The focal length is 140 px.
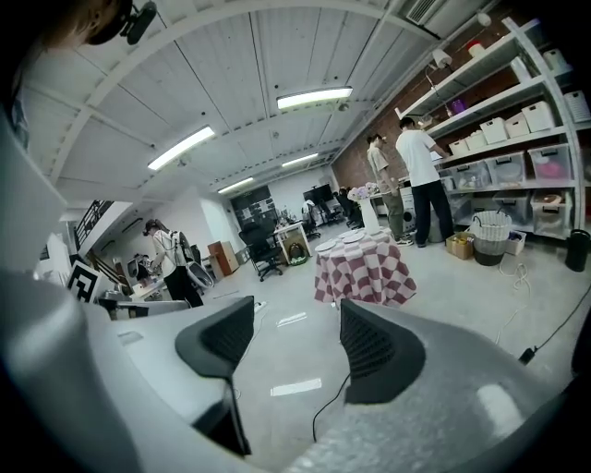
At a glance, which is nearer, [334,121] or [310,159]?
[334,121]

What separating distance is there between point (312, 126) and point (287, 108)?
1063 millimetres

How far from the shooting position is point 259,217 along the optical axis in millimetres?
4996

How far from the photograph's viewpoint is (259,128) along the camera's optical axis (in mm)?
2196

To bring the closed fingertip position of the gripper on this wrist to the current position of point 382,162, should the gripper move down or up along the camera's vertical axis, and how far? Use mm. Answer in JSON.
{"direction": "up", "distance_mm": 977}

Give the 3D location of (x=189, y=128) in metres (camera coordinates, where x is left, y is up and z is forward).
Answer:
(1.702, 1.654, 1.605)

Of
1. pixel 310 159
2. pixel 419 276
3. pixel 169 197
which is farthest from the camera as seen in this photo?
pixel 310 159

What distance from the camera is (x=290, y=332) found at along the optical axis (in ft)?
3.511

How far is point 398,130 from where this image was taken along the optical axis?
6.813 feet

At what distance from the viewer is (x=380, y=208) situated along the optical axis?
11.845 ft

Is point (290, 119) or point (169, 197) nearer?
point (290, 119)

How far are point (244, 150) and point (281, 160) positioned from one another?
4.641ft

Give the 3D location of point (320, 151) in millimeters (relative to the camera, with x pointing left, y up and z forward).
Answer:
(-844, 2724, 4337)

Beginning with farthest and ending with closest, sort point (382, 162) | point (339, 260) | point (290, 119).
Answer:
1. point (290, 119)
2. point (382, 162)
3. point (339, 260)

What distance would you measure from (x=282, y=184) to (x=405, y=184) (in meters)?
3.869

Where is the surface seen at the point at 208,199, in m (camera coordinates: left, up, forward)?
(2.739, 1.030, 3.887)

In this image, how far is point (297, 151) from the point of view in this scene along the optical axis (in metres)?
4.151

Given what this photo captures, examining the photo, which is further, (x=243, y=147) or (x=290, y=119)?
(x=243, y=147)

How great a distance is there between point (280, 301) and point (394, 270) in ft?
4.457

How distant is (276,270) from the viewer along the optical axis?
249.2cm

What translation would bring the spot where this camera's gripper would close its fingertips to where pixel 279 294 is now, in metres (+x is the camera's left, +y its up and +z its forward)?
(0.219, -0.790, 1.687)

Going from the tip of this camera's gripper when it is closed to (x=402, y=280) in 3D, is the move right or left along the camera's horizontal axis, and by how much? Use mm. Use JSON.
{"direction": "right", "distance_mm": 604}

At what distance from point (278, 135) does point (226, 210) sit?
3.255m

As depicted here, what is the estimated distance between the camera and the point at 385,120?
2241 millimetres

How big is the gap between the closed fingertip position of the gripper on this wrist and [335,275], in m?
0.706

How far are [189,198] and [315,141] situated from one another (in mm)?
4079

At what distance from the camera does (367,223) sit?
83.0cm
